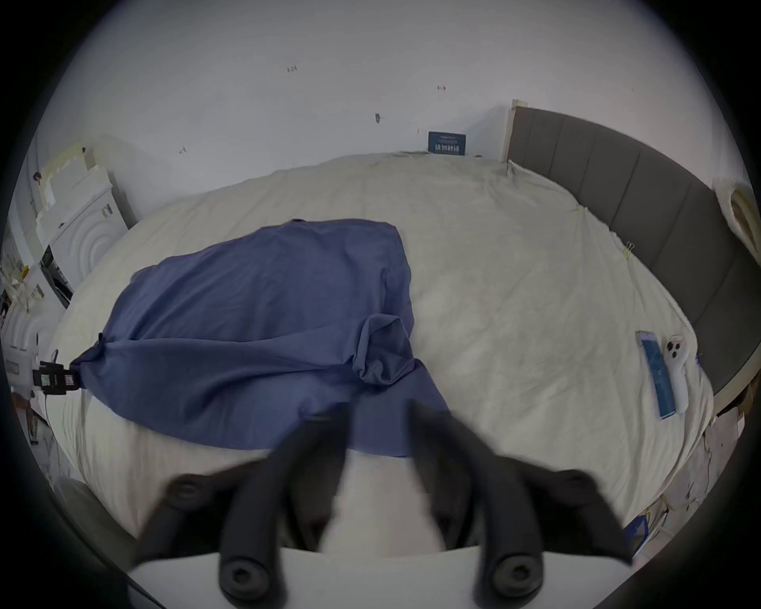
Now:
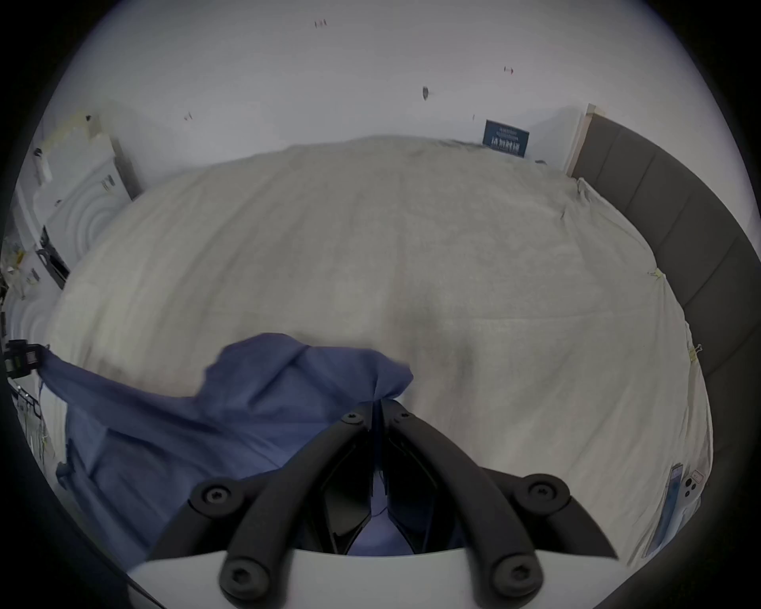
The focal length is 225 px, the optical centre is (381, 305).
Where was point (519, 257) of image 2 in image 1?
[442, 208]
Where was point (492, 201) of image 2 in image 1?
[426, 184]
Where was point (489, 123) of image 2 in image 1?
[431, 133]
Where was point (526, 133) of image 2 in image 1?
[463, 136]
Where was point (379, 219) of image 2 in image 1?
[348, 202]
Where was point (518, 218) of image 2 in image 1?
[445, 190]
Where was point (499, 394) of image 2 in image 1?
[429, 265]
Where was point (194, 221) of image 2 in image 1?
[210, 223]
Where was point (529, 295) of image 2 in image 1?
[447, 224]
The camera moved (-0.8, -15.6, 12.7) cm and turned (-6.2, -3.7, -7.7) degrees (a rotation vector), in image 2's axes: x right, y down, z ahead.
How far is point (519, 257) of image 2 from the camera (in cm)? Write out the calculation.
In image 1: (442, 208)
Lens distortion: too large to triangulate
Depth by eye ~ 26.3 cm
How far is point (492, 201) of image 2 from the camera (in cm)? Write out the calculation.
In image 1: (426, 184)
Lens distortion: too large to triangulate
Depth by eye ~ 34.8 cm
